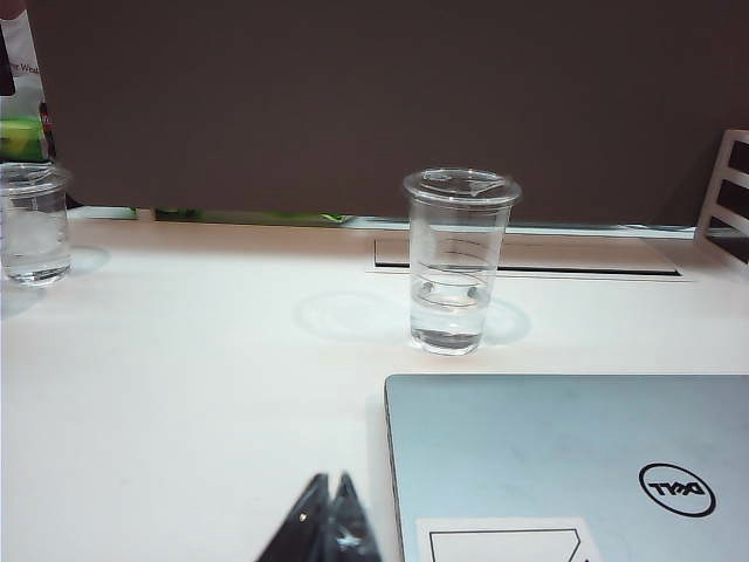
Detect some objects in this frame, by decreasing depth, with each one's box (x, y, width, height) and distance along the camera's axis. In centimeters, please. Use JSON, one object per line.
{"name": "clear plastic cup", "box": [0, 163, 71, 124], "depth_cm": 54.0}
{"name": "clear plastic cup", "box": [404, 169, 118, 186], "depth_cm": 39.8}
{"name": "silver laptop", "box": [385, 375, 364, 187], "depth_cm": 31.9}

